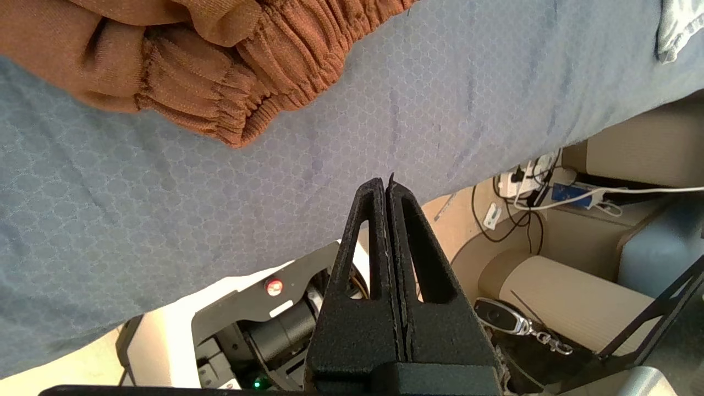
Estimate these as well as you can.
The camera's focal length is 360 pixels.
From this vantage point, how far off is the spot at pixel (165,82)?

11.9 centimeters

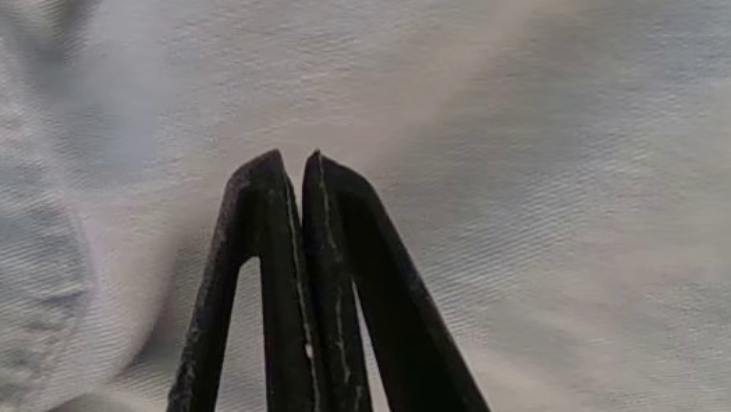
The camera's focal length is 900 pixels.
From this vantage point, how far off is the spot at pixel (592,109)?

20.7 centimeters

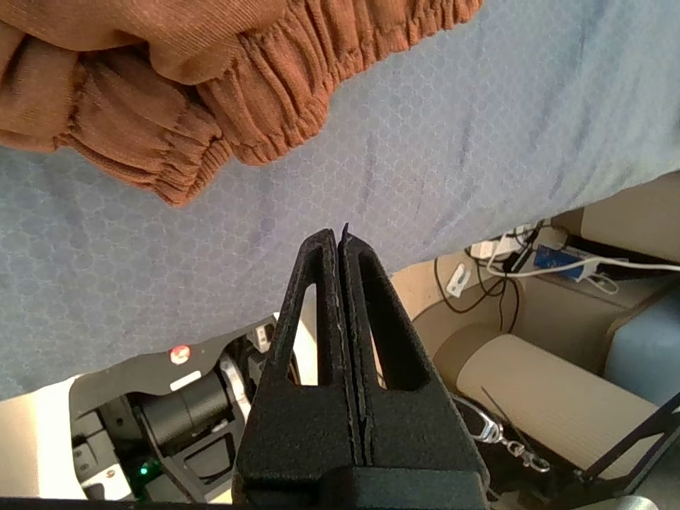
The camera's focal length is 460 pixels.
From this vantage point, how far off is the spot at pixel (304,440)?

7.3 centimeters

